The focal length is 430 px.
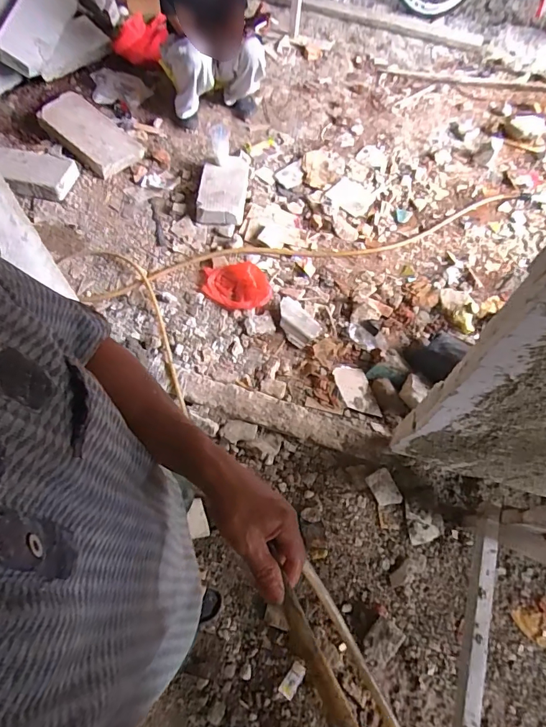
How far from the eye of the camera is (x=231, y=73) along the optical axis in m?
2.077

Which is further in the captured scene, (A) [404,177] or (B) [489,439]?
(A) [404,177]

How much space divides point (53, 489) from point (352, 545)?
3.808 feet

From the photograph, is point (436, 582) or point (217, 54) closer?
point (436, 582)

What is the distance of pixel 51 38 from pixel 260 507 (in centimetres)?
276.0

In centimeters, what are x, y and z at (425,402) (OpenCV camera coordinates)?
(40.3, 10.3, 113.5)

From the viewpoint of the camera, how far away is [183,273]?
1.748m

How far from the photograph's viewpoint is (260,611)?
1.173m

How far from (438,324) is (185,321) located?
0.966 m

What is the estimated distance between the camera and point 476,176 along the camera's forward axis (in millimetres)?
2025

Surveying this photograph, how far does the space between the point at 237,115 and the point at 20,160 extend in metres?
1.094

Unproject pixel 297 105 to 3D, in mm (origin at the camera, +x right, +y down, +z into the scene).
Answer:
(130, -1372, 2281)

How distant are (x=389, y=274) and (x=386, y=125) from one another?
3.126ft

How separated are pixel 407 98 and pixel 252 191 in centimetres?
102.8

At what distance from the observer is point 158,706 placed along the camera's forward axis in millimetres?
1083

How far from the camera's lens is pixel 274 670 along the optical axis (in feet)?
3.623

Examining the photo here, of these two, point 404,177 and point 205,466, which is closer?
point 205,466

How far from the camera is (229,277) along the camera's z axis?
5.681 feet

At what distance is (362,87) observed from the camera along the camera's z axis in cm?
233.9

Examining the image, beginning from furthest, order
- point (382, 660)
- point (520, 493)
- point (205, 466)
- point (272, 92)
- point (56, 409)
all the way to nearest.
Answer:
point (272, 92), point (520, 493), point (382, 660), point (205, 466), point (56, 409)

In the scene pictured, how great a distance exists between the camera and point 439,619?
3.824ft

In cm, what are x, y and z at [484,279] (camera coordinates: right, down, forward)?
(85.1, -33.9, 172.7)

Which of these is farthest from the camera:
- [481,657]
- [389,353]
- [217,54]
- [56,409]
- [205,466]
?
[217,54]
